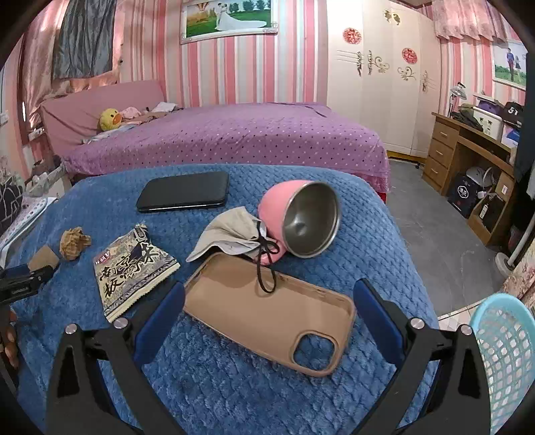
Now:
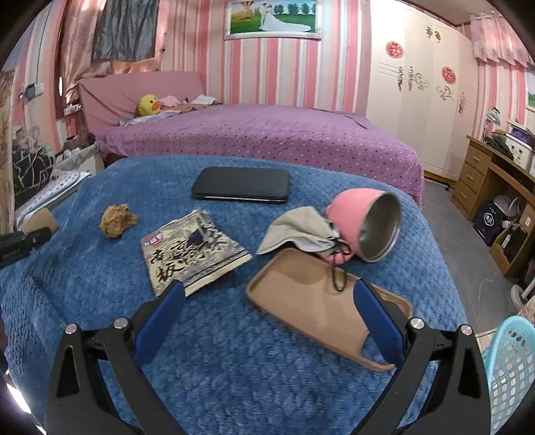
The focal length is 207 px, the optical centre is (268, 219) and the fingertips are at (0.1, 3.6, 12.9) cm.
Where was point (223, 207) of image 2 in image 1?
[164, 218]
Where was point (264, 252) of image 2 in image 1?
[193, 259]
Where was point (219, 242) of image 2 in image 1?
[151, 254]
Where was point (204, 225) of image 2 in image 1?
[138, 239]
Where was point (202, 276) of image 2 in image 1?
[138, 289]
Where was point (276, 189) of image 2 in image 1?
[213, 193]
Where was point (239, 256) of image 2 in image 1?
[169, 265]
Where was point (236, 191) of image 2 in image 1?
[176, 200]
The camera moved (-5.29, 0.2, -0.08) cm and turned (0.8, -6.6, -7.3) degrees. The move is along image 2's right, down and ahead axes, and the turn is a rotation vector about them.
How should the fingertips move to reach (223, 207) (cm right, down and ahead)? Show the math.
Same point in image 1: (164, 218)
Lens distortion: too large to triangulate
Estimated depth ≈ 29.0 cm
Right of the camera = (x - centre x) · depth / focal length = (223 - 268) · 29.0 / 207 = -6.3 cm
Down from the camera = (y - centre y) · depth / focal length = (207 - 219) · 29.0 / 207 = -1.7 cm
From the fingertips = (right, down, depth) - fingertips = (-6.3, -1.7, 29.0) - (0.1, 3.6, 12.9) = (-6.4, -5.3, 16.1) cm
Between the fingers? no
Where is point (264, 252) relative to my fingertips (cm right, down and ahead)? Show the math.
Same point in image 1: (193, 259)
Lens distortion: too large to triangulate
Estimated depth ≈ 20.2 cm
Right of the camera = (x - centre x) · depth / focal length = (264 - 268) · 20.2 / 207 = -0.4 cm
Down from the camera = (y - centre y) · depth / focal length = (252 - 219) · 20.2 / 207 = 3.2 cm
From the fingertips = (right, down, depth) - fingertips = (-0.4, 3.2, 20.2) - (0.1, 3.6, 12.9) = (-0.5, -0.4, 7.3) cm
Between the fingers? no
